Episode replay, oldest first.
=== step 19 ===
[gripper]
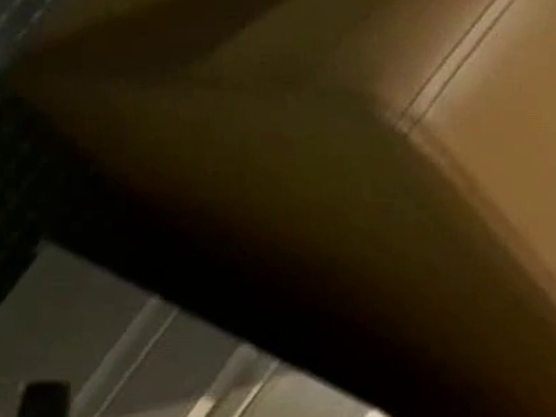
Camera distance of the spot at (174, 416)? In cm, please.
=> 66.8 centimetres.
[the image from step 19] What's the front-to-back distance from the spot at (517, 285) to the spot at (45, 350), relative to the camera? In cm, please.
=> 36.2 centimetres.
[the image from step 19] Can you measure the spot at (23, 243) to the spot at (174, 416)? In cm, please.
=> 44.2 centimetres.
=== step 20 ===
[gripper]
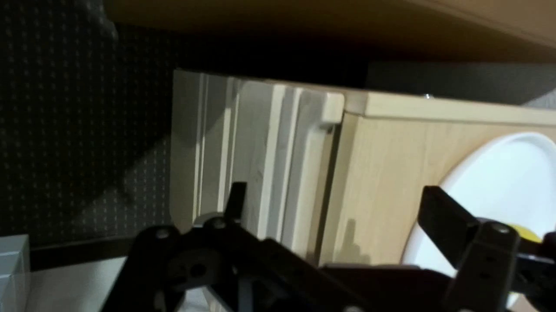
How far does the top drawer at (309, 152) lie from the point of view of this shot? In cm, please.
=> 27.4 centimetres.
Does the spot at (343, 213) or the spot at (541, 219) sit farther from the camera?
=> The spot at (541, 219).
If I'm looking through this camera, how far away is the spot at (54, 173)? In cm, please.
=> 77.3 centimetres.
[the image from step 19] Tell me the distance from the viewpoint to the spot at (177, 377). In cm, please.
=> 69.5 centimetres.
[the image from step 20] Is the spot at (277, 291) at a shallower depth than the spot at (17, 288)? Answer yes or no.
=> Yes.
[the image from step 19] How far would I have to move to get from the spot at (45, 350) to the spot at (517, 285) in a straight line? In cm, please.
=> 48.6 centimetres.
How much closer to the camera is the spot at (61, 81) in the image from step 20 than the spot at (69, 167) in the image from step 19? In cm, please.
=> 33.7 centimetres.
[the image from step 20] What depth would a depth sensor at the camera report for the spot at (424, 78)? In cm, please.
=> 80.8 centimetres.
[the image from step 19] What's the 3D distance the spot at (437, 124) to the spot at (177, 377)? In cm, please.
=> 33.9 centimetres.
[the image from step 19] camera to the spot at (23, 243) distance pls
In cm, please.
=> 105.0 centimetres.
